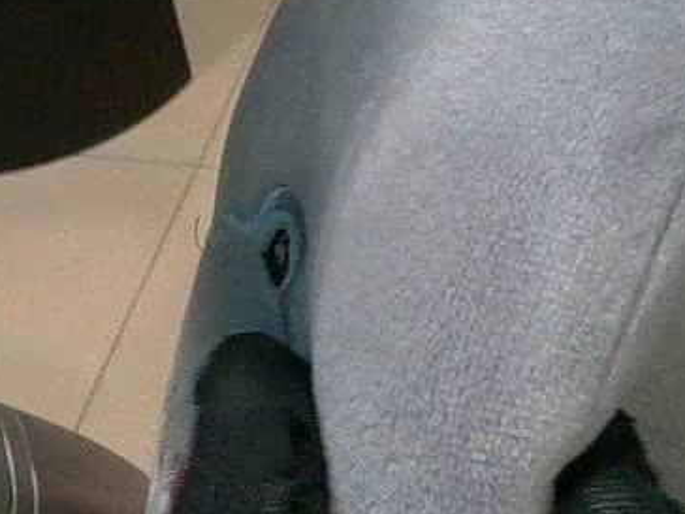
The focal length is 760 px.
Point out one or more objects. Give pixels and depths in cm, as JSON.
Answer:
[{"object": "pillow", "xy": [537, 164], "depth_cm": 6.3}]

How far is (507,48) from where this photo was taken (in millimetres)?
66

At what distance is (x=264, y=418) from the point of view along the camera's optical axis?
65mm

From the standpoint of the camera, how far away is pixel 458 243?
63 millimetres

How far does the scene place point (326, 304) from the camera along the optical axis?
7.0 cm

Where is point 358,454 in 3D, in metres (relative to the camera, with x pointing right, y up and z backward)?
(0.001, -0.016, -0.062)

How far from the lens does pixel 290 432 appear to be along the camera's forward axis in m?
0.06

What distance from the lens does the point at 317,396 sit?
67 millimetres

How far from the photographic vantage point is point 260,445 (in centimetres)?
6.2

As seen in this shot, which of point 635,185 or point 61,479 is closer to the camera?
point 635,185

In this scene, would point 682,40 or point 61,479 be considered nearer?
point 682,40

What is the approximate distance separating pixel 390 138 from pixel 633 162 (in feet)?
0.07

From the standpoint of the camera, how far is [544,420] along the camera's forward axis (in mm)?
59

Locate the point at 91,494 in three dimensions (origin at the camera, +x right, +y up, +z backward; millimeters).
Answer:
(-139, -131, -411)

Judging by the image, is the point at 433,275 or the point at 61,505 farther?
the point at 61,505

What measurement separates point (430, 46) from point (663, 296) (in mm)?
29

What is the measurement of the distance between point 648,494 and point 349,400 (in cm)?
2.6
